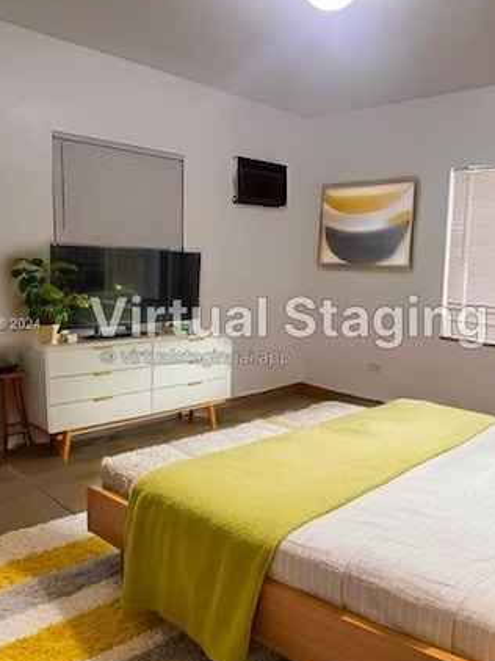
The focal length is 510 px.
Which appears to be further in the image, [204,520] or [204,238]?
[204,238]

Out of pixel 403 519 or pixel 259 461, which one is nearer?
pixel 403 519

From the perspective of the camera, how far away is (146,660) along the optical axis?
5.86 feet

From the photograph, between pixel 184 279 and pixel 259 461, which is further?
pixel 184 279

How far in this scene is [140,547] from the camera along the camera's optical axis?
6.24ft

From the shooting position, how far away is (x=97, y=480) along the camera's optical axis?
3210 mm

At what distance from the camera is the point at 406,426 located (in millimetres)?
2440

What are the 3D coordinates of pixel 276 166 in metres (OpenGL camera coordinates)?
(0.32, 1.49, -4.67)

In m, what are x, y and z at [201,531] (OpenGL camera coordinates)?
(-0.12, -0.64, -1.69)

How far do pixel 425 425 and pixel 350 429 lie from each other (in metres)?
0.40

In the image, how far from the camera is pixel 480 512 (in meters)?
1.55

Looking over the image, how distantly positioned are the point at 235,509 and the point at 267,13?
2574 mm

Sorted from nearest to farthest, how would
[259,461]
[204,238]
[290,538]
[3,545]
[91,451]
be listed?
[290,538] → [259,461] → [3,545] → [91,451] → [204,238]

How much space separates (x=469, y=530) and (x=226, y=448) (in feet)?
3.65

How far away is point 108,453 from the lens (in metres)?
3.64

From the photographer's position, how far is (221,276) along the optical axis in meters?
4.51

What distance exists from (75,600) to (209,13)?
2.93m

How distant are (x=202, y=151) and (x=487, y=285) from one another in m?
2.52

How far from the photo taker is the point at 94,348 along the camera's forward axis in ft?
11.5

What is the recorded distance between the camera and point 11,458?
11.7ft

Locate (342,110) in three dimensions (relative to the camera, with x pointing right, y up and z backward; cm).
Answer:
(89, 197, -448)

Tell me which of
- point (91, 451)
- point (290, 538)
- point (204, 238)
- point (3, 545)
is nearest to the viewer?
point (290, 538)

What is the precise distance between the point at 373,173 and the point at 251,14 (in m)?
1.87
